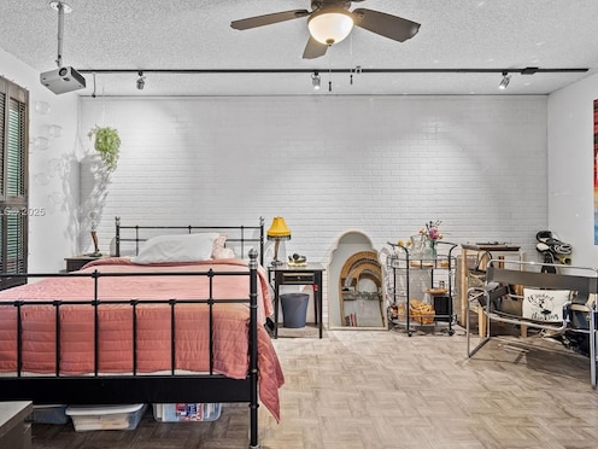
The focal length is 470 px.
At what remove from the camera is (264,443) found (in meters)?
2.66

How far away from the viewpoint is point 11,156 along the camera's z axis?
4.05 m

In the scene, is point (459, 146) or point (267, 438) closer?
point (267, 438)

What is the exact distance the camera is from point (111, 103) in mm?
5399

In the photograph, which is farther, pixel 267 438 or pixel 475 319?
pixel 475 319

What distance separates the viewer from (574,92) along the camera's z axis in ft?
16.8

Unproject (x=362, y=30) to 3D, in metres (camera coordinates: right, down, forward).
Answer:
(0.48, -1.48, 3.60)

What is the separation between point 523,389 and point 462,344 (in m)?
1.21

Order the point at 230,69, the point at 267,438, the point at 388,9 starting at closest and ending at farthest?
the point at 267,438 < the point at 388,9 < the point at 230,69

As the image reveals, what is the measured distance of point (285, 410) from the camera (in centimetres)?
309

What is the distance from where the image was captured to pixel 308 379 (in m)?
3.69

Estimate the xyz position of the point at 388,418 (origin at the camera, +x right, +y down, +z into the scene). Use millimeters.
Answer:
(556, 1205, 3016)

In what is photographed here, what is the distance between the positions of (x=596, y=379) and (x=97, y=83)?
528cm

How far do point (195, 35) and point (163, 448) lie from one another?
2923mm

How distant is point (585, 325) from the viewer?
168 inches

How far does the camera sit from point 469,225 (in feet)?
18.5

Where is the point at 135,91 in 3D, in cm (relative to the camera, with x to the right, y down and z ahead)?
(-185, -151, 524)

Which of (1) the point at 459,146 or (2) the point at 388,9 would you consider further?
(1) the point at 459,146

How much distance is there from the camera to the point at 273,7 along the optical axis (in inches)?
127

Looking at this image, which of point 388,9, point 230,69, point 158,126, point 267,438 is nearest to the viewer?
point 267,438

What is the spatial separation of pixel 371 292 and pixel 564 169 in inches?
98.2

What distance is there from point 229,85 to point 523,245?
3829mm

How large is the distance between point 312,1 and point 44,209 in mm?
3482
